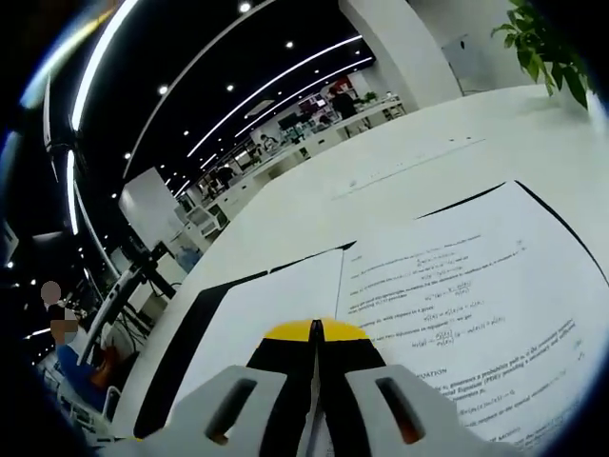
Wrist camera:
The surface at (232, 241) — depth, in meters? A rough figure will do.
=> 0.48
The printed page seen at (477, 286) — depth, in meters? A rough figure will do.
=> 0.08
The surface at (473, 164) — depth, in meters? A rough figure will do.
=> 0.18
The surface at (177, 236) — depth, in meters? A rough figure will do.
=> 3.43
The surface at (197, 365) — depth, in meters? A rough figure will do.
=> 0.16
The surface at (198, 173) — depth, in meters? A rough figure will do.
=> 5.27
